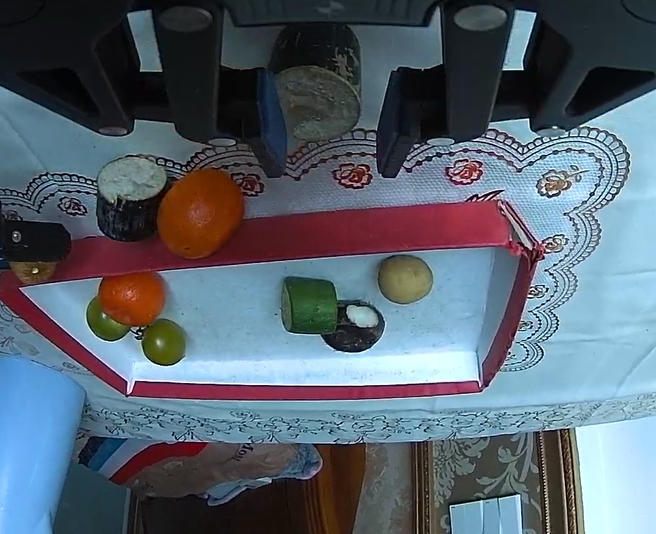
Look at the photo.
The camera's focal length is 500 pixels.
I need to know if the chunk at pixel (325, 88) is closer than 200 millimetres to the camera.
yes
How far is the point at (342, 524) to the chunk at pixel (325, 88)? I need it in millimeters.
1250 millimetres
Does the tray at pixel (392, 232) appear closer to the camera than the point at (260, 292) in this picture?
yes
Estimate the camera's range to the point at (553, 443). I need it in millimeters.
806 millimetres
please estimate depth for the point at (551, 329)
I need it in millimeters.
354 millimetres
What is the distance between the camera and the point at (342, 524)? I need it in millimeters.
1168 millimetres
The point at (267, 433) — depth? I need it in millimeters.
637 millimetres
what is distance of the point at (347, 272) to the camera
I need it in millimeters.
301 millimetres
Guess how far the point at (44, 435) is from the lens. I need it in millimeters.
469 millimetres
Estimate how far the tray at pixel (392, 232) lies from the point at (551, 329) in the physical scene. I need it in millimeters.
195 millimetres
